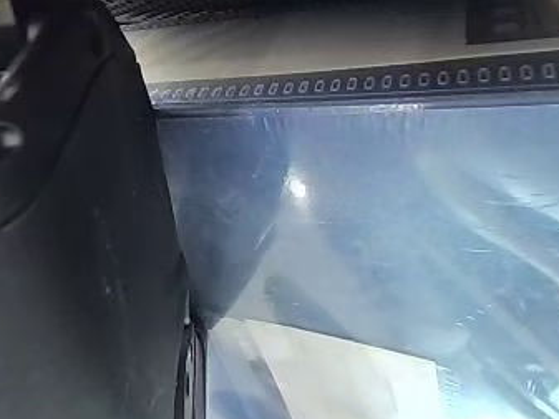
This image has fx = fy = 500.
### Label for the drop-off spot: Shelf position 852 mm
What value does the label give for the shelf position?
The label gives a shelf position of 852 mm.

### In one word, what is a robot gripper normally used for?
Grasping

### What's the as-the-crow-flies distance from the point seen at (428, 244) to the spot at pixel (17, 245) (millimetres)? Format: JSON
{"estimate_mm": 70}

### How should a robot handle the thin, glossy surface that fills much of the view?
Grip it gently by an edge so that it doesn't crease or scratch.

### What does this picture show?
A close-up of a shiny, bluish, see-through sheet with a dark patterned strip along its top, a pale flat piece at the bottom and a black part on the left.

